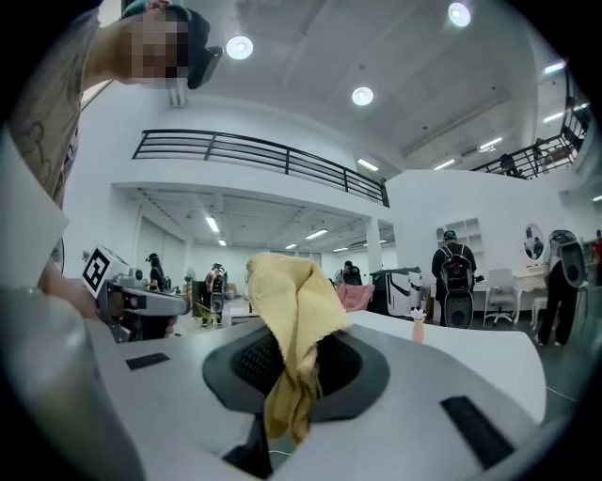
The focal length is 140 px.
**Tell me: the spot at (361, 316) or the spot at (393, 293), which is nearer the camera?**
spot at (361, 316)

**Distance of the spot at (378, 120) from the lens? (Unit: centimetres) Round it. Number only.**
372

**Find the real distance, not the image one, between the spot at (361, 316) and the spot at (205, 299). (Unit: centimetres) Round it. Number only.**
421

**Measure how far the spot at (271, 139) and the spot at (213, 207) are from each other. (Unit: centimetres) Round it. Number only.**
208

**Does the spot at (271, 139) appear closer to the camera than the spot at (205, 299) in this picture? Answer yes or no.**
yes

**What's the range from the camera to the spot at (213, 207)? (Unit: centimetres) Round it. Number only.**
306

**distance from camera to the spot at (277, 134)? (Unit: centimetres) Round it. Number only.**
284

